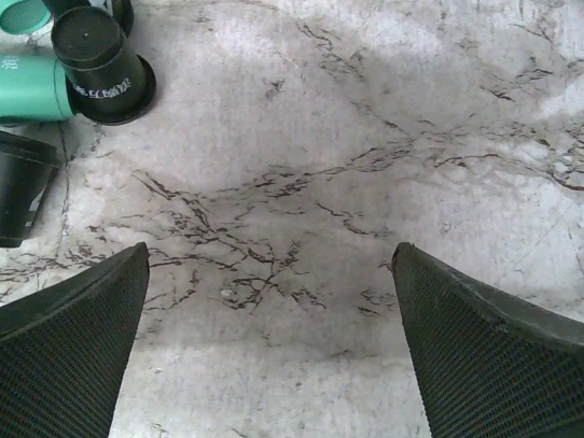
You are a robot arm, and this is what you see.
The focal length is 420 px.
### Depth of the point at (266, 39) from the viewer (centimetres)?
19.8cm

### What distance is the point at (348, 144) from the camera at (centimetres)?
18.9cm

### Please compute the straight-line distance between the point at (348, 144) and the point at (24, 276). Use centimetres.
14.9cm

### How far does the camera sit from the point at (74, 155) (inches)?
7.2in

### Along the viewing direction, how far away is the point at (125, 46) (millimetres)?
155mm

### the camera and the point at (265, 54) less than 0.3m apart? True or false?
True

